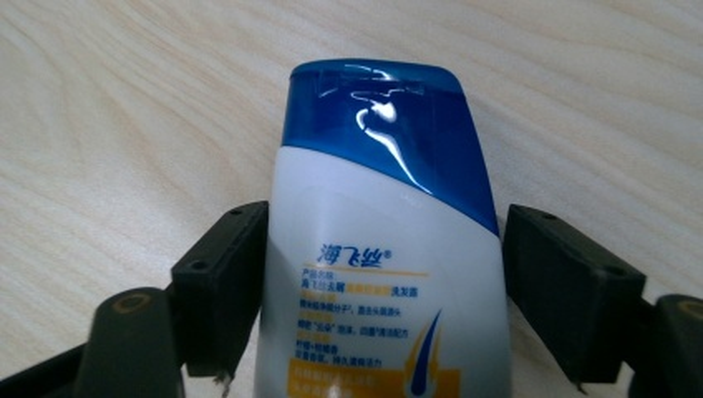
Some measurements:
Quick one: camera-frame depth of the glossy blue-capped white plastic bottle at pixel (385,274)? 7.6 cm
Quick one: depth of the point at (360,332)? 7.5 cm
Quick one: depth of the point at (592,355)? 6.5 cm
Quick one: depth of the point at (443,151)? 7.0 cm
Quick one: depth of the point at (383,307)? 7.5 cm
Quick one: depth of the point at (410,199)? 6.7 cm
